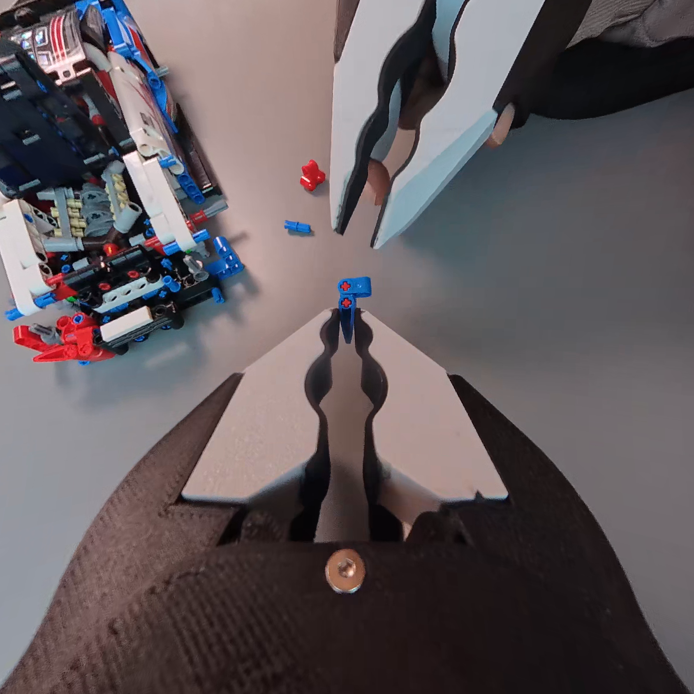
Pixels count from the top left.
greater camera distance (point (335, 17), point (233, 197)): point (335, 17)
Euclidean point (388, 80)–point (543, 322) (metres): 0.131
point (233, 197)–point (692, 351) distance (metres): 0.267
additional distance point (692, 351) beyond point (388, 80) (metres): 0.022
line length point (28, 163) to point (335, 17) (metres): 0.265
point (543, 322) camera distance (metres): 0.168
